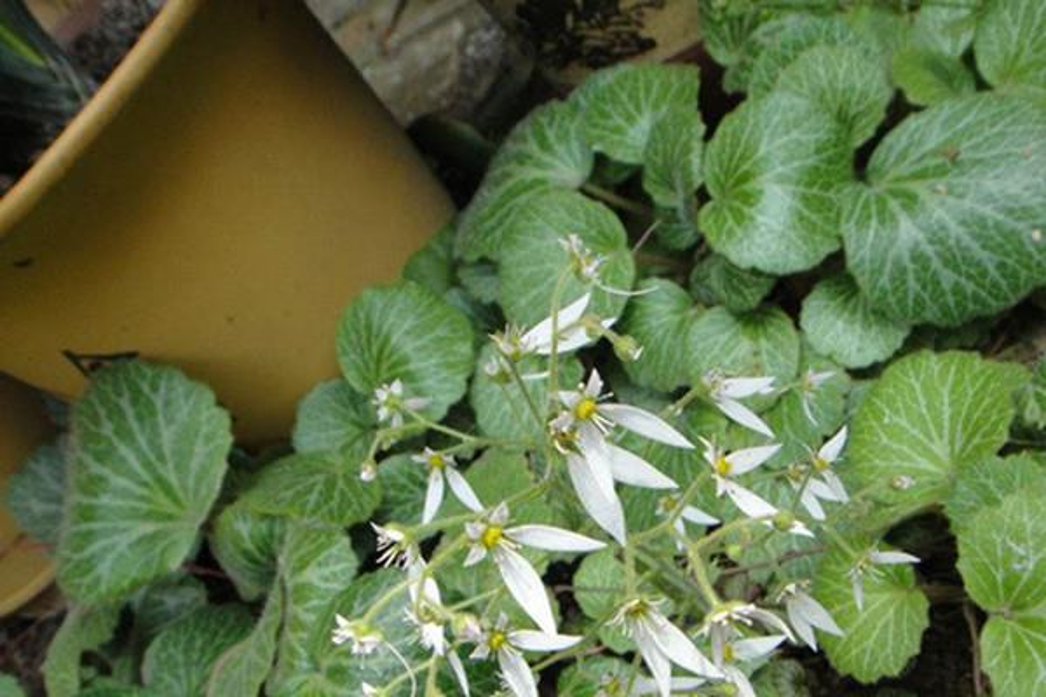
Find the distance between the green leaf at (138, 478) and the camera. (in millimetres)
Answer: 393
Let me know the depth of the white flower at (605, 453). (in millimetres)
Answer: 249
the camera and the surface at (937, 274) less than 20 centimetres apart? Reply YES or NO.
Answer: NO.
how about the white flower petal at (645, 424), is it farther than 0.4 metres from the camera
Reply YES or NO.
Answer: NO.
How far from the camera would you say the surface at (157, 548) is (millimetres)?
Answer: 385
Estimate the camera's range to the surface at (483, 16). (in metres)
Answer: 0.492
